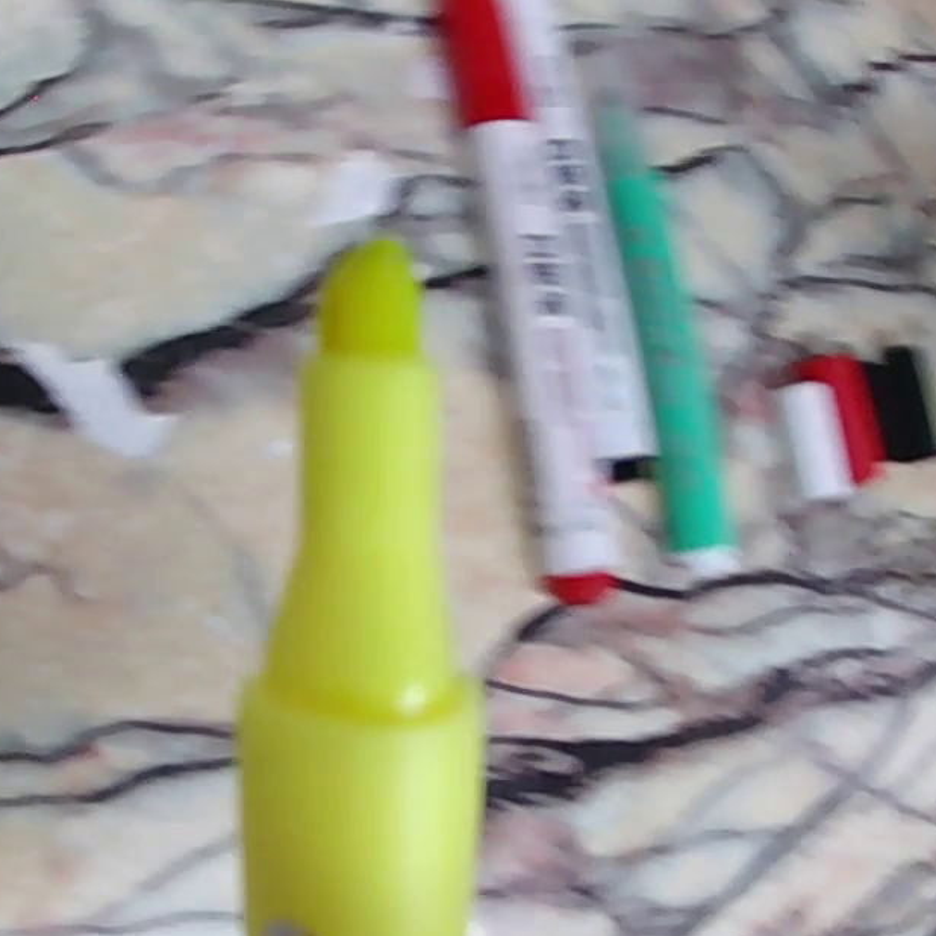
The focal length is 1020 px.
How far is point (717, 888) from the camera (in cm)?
23.6
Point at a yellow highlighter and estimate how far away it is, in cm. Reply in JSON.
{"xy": [359, 742], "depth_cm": 4.9}
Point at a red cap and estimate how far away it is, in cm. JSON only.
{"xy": [474, 37], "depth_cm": 20.7}
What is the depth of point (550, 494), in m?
0.206
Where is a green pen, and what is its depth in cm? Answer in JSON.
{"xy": [703, 549], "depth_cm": 22.6}
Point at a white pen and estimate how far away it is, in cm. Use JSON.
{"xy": [529, 258], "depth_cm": 20.6}
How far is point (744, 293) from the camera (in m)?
0.259
